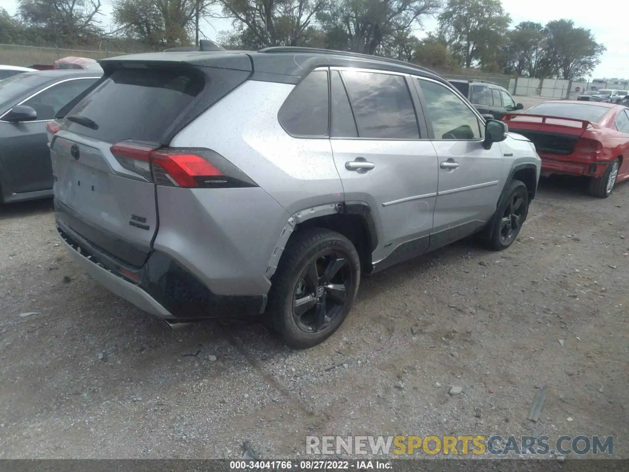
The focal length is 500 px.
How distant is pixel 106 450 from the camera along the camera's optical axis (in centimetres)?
247

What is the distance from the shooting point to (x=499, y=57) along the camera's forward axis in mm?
63156

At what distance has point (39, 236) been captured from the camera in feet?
16.7

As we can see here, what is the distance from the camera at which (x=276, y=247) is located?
2.86 metres

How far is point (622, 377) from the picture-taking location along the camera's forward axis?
3291mm

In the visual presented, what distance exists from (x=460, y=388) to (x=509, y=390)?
306 millimetres

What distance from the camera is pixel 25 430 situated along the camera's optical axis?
8.46 feet

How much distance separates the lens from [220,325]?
3604 mm

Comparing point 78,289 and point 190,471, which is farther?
point 78,289

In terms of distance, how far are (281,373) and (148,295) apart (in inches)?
38.2

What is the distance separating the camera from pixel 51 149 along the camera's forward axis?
134 inches

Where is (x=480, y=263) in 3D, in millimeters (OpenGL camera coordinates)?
(1679, -273, -5098)

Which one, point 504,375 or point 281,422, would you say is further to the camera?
point 504,375

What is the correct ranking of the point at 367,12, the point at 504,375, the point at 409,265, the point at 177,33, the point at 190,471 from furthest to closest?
the point at 367,12, the point at 177,33, the point at 409,265, the point at 504,375, the point at 190,471

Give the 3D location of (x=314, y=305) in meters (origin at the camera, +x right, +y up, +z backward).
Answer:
(0.00, -0.46, -3.33)

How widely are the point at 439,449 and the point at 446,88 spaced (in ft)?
9.83

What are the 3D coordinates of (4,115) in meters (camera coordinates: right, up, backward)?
(-3.38, 1.31, -5.50)

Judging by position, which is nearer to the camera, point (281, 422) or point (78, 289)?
point (281, 422)

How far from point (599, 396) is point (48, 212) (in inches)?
225

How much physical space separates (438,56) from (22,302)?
52.1 metres

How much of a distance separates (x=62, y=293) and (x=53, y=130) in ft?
4.24

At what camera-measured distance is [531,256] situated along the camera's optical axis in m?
5.39

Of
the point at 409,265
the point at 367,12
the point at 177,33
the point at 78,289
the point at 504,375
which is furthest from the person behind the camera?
the point at 367,12
